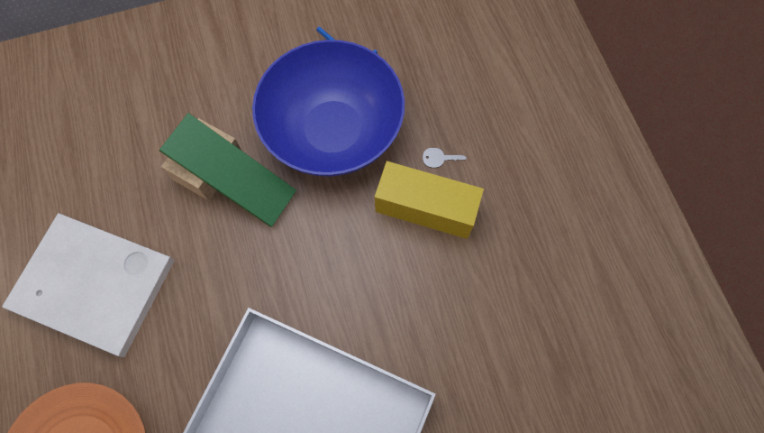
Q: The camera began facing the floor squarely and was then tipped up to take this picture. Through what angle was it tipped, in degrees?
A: 19°
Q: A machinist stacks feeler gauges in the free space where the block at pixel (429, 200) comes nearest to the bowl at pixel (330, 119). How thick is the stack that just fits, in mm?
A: 10 mm
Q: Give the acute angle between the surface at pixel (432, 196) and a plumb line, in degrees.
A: 90°
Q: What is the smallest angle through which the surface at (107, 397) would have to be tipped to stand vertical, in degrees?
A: 79°
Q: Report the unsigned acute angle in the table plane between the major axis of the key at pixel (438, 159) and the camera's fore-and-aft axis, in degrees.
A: 87°
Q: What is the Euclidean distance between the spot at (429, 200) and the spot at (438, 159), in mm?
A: 92 mm
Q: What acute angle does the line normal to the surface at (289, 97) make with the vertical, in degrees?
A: 43°
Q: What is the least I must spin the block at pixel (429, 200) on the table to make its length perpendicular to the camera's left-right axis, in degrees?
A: 71°
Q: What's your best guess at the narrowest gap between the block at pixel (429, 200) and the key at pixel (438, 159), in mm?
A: 30 mm
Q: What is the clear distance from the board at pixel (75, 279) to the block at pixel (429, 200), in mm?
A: 252 mm
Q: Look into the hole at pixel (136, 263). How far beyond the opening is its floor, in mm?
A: 3 mm
